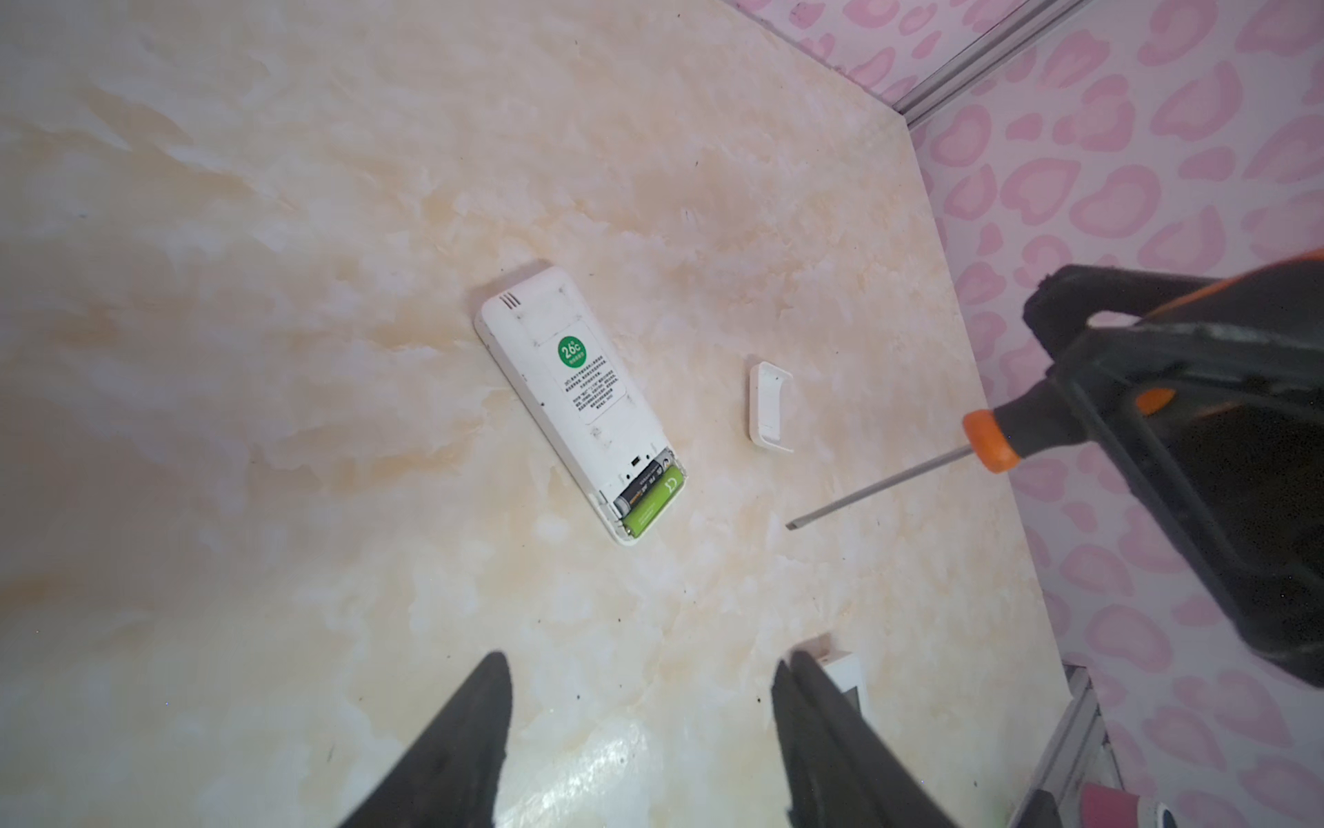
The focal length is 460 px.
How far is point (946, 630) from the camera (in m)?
0.402
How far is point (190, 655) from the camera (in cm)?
14.2
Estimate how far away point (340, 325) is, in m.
0.184
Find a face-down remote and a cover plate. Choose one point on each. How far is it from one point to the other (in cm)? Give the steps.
Face-down remote: pixel (574, 401), depth ≈ 21.8 cm
Cover plate: pixel (770, 408), depth ≈ 32.2 cm
Offset across the image ≈ 12.1 cm
Depth offset = 32.2 - 21.8 = 10.4 cm
Straight-line distance = sqrt(offset across the image^2 + depth offset^2) = sqrt(12.1^2 + 10.4^2) = 16.0 cm
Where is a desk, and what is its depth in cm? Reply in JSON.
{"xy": [287, 288], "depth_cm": 17.7}
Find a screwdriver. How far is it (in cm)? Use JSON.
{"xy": [987, 439], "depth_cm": 13.6}
